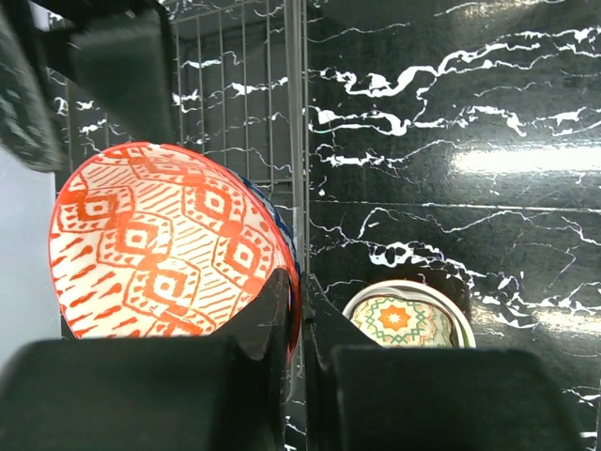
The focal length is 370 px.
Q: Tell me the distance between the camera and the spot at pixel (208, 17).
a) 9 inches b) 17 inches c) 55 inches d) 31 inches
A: b) 17 inches
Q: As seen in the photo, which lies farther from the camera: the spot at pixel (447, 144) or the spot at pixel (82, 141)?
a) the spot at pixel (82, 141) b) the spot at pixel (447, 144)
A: a) the spot at pixel (82, 141)
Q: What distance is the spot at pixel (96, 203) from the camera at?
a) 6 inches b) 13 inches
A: a) 6 inches
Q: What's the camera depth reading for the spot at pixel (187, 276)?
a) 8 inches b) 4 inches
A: a) 8 inches
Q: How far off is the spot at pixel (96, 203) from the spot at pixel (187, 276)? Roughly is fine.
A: 2 inches
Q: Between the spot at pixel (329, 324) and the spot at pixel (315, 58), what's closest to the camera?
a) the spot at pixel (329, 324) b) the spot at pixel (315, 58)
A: a) the spot at pixel (329, 324)
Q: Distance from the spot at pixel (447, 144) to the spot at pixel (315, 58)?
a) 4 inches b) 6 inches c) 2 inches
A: b) 6 inches
